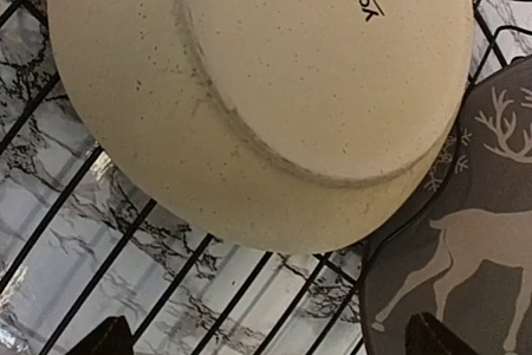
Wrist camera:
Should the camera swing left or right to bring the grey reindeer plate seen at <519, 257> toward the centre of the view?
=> right
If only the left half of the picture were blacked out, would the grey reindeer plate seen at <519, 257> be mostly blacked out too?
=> no
